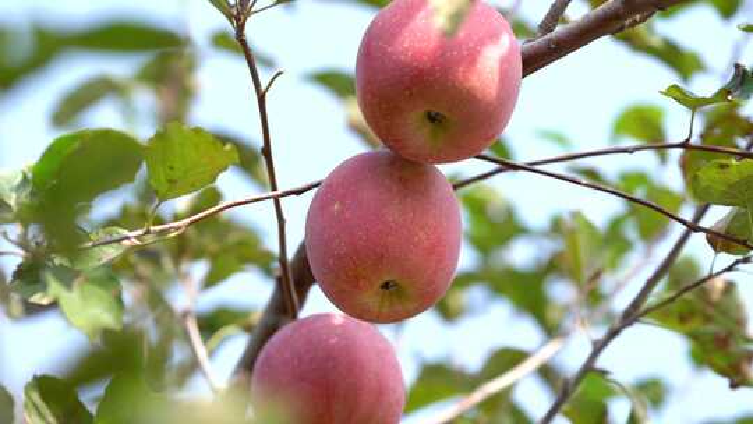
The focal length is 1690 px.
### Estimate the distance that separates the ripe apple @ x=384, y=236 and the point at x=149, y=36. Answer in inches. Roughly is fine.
Around 11 inches

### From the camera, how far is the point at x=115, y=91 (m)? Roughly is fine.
Around 1.15 meters

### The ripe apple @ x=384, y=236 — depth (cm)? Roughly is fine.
Around 76 centimeters

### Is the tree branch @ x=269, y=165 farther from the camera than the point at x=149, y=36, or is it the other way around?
The tree branch @ x=269, y=165

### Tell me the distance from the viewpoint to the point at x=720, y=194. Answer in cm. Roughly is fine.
Around 80 centimeters

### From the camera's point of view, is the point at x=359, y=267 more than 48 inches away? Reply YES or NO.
NO

